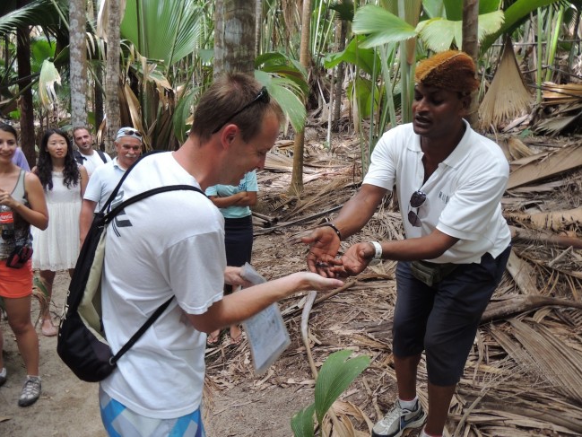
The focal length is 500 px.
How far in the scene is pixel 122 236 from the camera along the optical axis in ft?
4.65

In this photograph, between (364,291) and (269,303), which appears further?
(364,291)

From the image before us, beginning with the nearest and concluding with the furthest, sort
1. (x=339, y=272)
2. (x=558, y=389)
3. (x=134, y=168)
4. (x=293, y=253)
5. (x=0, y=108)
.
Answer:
(x=134, y=168), (x=339, y=272), (x=558, y=389), (x=293, y=253), (x=0, y=108)

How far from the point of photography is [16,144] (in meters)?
3.55

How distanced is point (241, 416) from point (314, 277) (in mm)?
1998

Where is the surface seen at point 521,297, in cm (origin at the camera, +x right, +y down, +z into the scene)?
(169, 58, 370)

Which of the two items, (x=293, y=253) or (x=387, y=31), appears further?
(x=293, y=253)

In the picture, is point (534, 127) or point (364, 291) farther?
point (534, 127)

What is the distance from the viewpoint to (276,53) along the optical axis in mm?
6433

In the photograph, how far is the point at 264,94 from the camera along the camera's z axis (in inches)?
59.7

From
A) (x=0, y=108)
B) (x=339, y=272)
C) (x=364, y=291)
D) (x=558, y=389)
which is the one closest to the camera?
(x=339, y=272)

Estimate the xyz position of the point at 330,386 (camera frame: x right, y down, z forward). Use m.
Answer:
(0.17, 0.73, 2.19)

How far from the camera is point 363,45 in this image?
12.8 ft

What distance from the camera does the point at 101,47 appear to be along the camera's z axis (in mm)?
6783

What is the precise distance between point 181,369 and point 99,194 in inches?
111

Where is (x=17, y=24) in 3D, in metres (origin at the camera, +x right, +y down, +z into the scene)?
(-4.17, -2.96, 7.68)

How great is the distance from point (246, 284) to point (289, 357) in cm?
208

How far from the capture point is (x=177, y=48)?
7.42m

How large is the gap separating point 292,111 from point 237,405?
7.76 feet

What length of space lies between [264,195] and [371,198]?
537 cm

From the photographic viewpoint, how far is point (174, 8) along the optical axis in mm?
7038

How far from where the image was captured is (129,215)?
4.59ft

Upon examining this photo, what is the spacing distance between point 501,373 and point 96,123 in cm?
823
